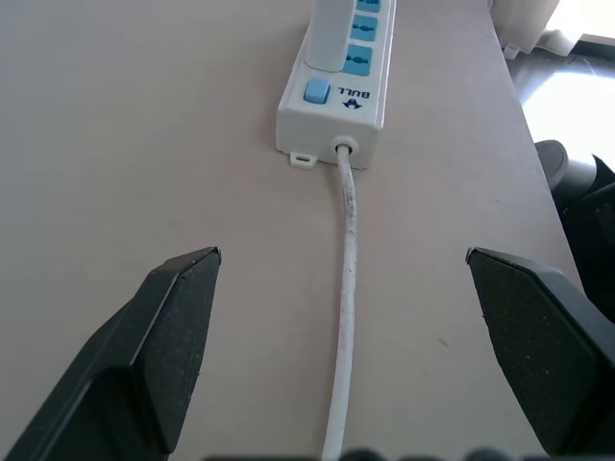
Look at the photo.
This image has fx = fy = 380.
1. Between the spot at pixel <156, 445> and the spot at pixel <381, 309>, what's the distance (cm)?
12.5 cm
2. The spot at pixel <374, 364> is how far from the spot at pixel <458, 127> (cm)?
18.1 cm
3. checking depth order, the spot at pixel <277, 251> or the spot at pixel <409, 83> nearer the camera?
the spot at pixel <277, 251>
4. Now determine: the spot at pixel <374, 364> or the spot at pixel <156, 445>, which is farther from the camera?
the spot at pixel <374, 364>
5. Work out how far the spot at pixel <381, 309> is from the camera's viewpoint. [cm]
17.6 cm
